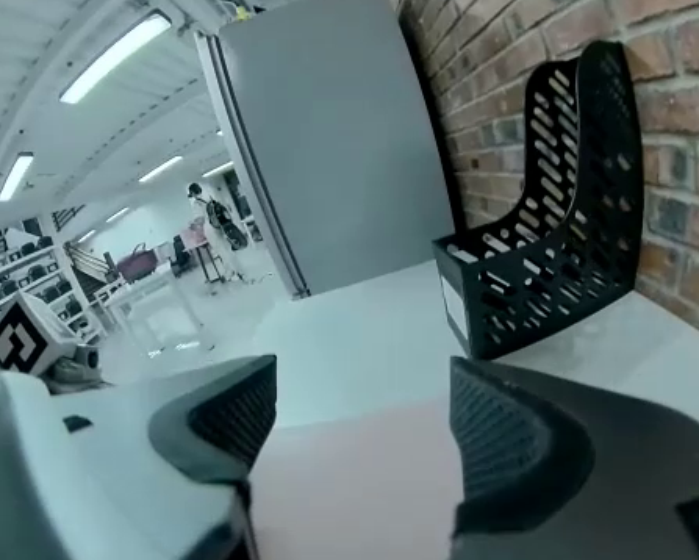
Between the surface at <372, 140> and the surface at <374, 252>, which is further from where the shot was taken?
The surface at <374, 252>

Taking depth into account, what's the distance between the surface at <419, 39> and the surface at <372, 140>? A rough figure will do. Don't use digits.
Three hundred fifty-nine millimetres

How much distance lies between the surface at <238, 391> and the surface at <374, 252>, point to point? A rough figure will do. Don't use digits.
Six hundred thirty-one millimetres

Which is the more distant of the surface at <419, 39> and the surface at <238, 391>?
The surface at <419, 39>

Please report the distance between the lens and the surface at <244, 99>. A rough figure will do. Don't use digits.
Four hundred eighty-six millimetres

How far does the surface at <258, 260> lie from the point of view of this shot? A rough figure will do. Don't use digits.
Four thousand forty-nine millimetres

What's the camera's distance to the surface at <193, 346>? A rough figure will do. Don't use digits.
Two thousand three hundred sixty-four millimetres

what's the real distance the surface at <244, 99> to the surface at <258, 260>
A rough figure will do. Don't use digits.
Three thousand eight hundred two millimetres

